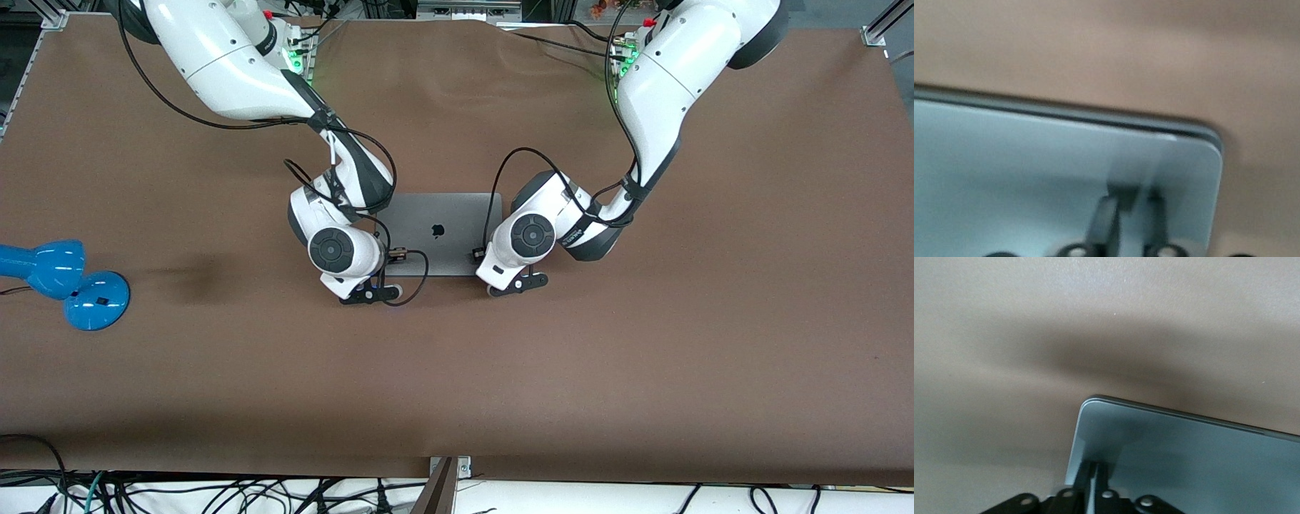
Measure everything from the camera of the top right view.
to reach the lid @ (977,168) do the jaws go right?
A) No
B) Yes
A
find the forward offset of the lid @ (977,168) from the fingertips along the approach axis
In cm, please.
0.8 cm
